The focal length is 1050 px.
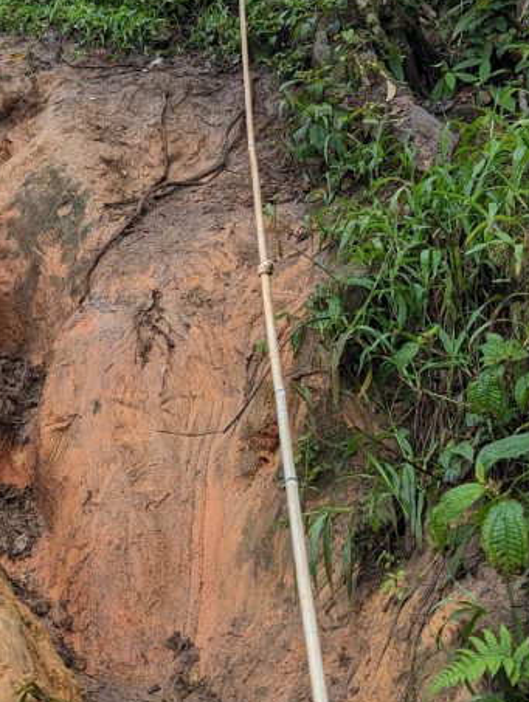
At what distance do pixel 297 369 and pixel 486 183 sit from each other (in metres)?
0.97

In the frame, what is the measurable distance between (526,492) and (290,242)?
1981 millimetres

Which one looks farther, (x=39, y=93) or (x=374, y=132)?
(x=39, y=93)

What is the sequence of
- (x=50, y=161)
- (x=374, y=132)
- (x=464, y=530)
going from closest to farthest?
(x=464, y=530) → (x=374, y=132) → (x=50, y=161)

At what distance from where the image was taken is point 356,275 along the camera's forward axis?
12.9 feet

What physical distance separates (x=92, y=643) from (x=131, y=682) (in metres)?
0.26

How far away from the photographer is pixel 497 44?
5.00 m

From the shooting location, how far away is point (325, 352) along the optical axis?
394 centimetres

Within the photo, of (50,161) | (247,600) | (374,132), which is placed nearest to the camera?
(247,600)

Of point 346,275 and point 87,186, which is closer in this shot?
point 346,275

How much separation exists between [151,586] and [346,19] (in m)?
2.84

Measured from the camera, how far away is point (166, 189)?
17.8ft

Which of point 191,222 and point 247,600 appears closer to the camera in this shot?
point 247,600

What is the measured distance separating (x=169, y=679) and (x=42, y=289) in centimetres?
216

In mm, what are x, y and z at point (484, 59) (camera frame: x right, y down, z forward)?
(1026, -1373, 4954)

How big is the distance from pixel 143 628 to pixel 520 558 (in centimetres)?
182

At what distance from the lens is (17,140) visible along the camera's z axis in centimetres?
598

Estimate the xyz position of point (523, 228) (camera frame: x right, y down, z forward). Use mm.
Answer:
(842, -408, 3526)

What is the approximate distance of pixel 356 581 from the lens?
11.6ft

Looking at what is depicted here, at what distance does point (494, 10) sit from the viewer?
5050 millimetres

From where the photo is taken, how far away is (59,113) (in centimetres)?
580

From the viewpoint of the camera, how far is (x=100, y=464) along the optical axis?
14.7 ft

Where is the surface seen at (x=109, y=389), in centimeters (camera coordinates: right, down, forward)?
(-69, 17, 462)
